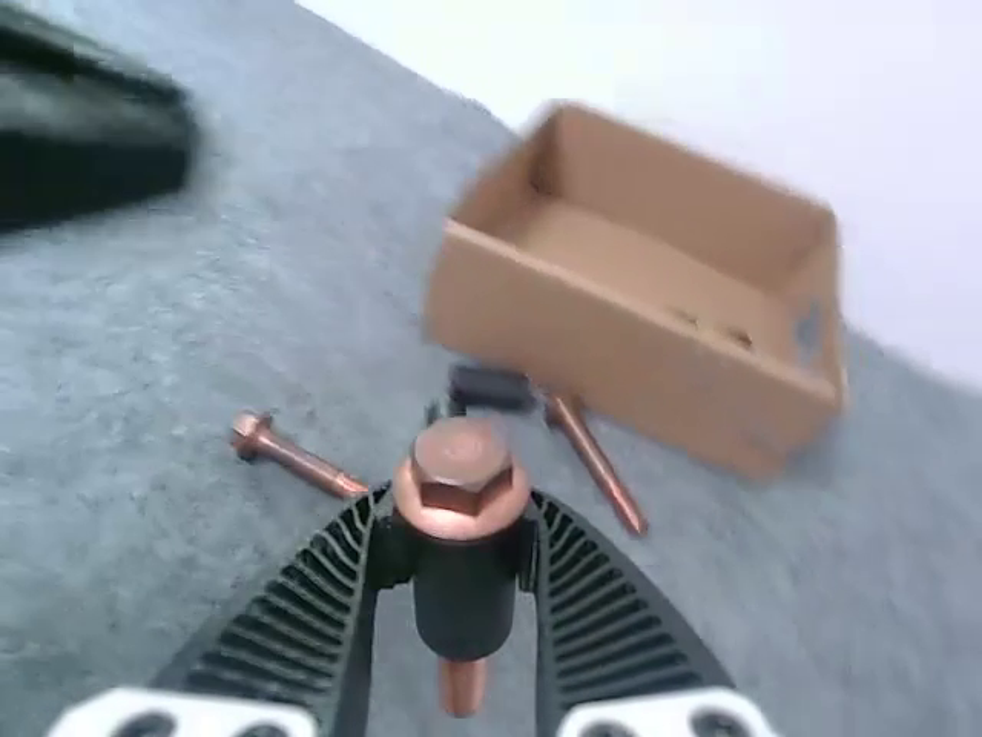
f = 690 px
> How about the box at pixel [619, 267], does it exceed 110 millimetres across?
Yes
